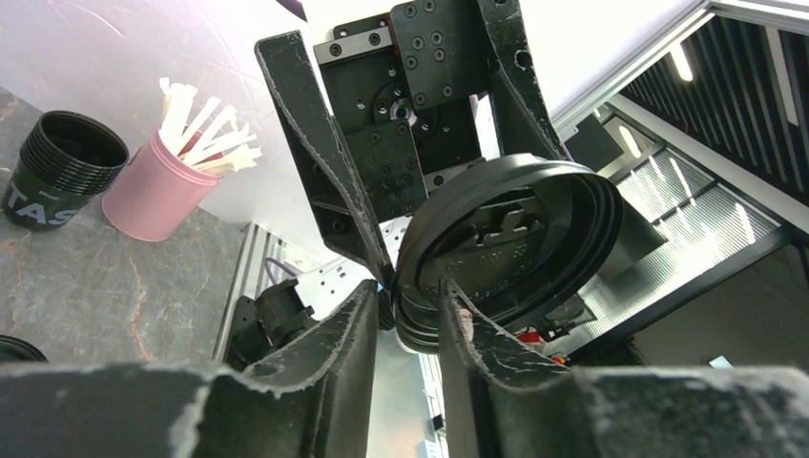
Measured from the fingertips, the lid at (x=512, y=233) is 0.044 m away.
